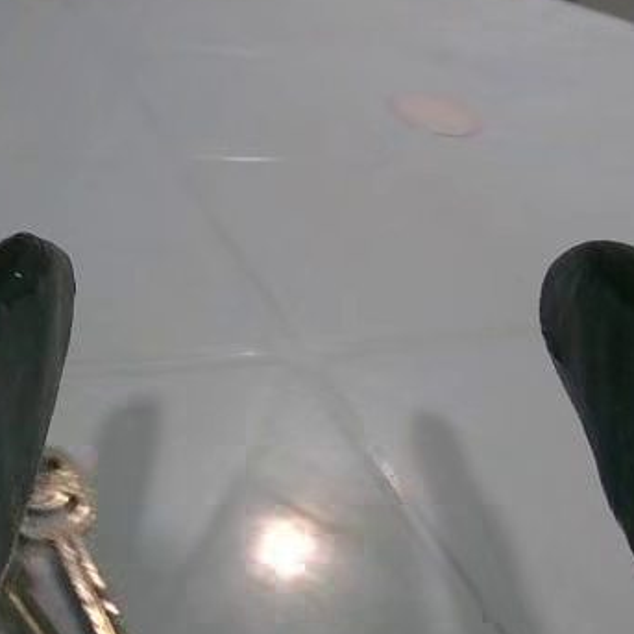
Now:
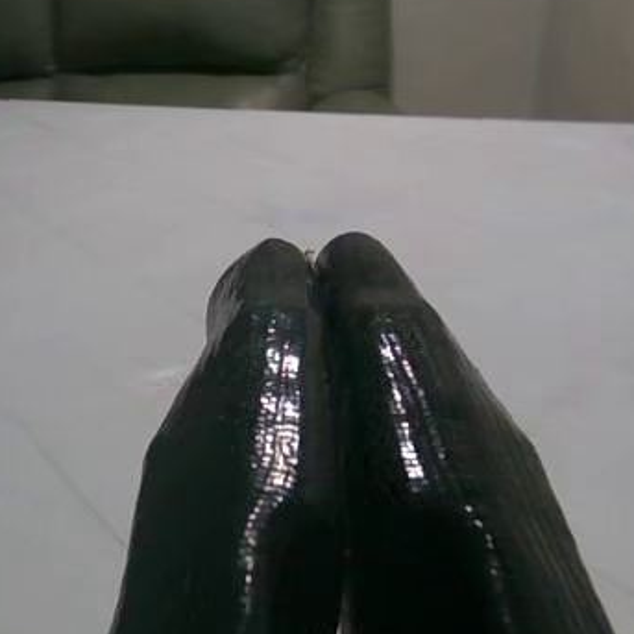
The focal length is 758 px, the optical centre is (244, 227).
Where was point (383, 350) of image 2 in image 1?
on the gripper
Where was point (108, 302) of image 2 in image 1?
[283, 82]
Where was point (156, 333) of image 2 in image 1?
[329, 124]
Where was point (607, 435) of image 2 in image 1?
out of view
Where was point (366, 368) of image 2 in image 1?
on the gripper
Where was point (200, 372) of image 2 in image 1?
on the gripper
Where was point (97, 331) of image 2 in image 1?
[269, 104]
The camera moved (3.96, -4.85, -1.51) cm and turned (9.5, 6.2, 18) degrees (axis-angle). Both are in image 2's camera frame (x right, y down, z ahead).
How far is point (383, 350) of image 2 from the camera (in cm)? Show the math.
Match in image 1: it moves with the camera, so can't triangulate
Depth ≈ 7.0 cm
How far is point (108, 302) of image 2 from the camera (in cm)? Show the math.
Match in image 1: (283, 82)
Lens distortion: small
With the camera's turn undone = (283, 82) rotated by (-9.5, -6.2, -18) degrees = (175, 215)
Parallax in y = 215 - 302 = -87 px
Pixels from centre = 215 - 227 = -12 px
Depth = (focal length × move down - pixels from centre × move ahead) / parallax = (758 × (-4.85) - (-12) × (-1.51)) / (-87) = (-3676.3 - 18.12) / (-87) = -3694.42 / (-87) = 42.5 cm
